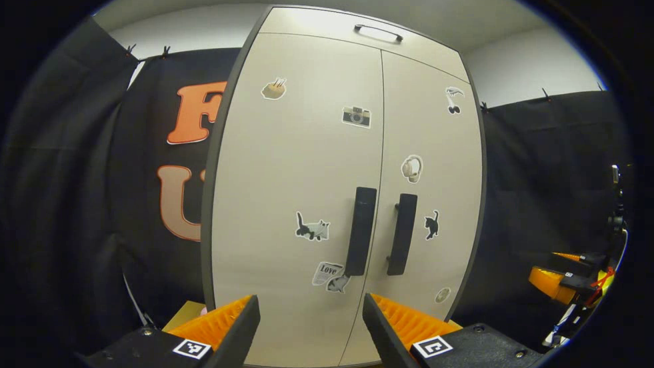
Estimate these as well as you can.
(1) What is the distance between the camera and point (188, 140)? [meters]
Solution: 0.672 metres.
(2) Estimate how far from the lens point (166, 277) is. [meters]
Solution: 0.608 metres.
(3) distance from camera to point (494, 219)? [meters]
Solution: 0.652 metres.
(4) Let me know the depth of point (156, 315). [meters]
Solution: 0.549 metres.
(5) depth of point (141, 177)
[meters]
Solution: 0.600 metres.
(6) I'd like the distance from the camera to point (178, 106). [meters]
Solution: 0.672 metres.
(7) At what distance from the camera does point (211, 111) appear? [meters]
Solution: 0.707 metres.
